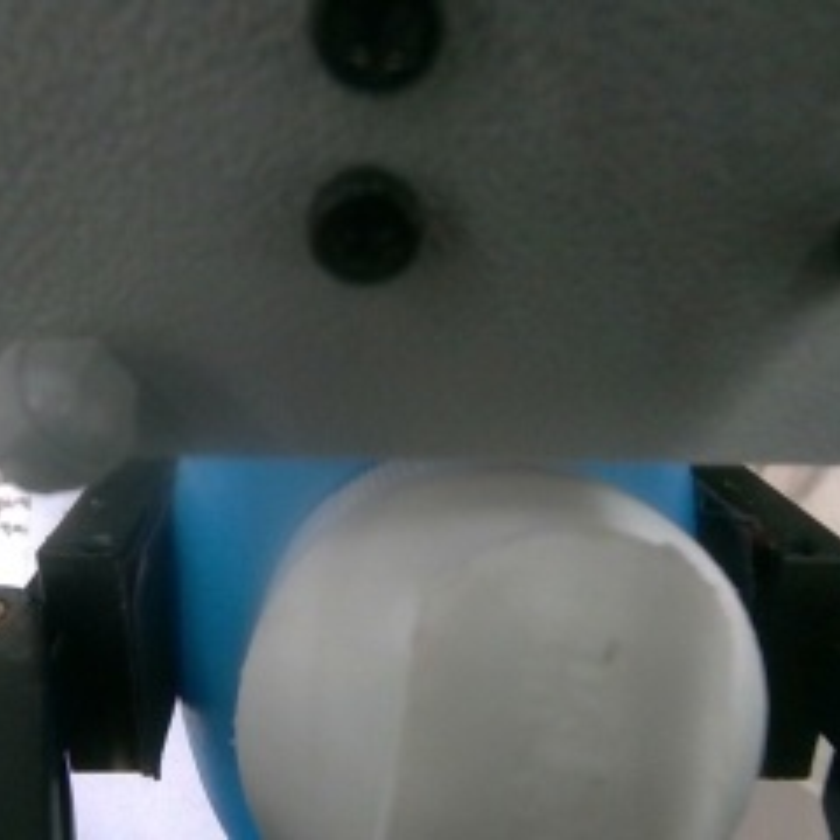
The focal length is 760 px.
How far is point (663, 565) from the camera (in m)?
0.054
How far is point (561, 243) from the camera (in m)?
0.044
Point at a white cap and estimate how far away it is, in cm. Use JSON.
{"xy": [502, 684], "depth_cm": 5.3}
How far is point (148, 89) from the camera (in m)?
0.040
